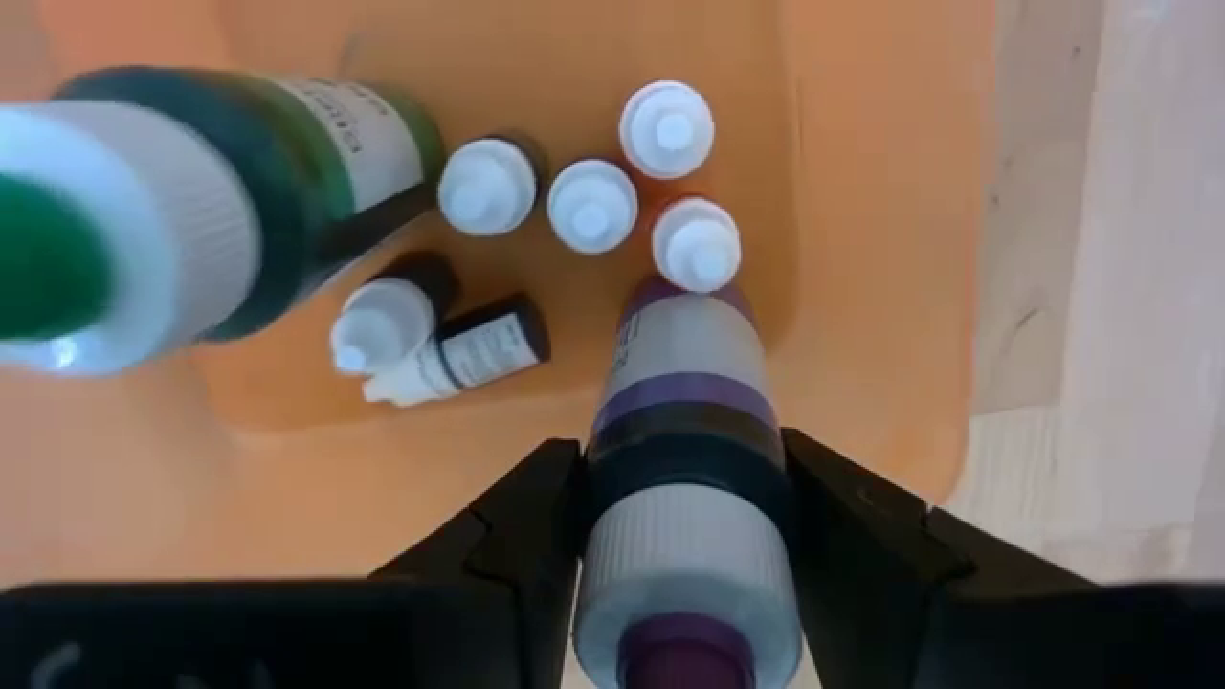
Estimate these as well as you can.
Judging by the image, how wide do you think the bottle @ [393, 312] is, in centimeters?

1.6 cm

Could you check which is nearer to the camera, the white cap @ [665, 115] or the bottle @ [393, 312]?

the white cap

